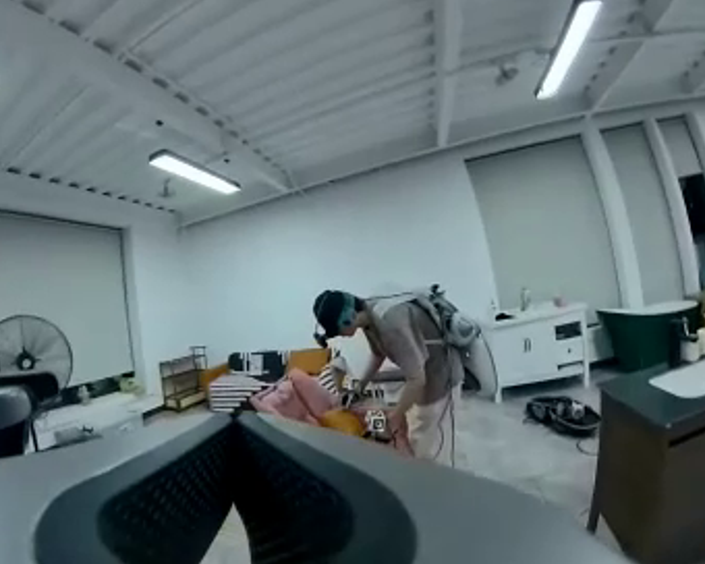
| the spot at pixel x=390, y=193 distance to camera (cm) | 387 |
| the spot at pixel x=455, y=69 compared to the spot at pixel x=119, y=220, nearer | spot at pixel x=455, y=69 |
| viewer distance to the spot at pixel x=61, y=434 (cm) | 202 |
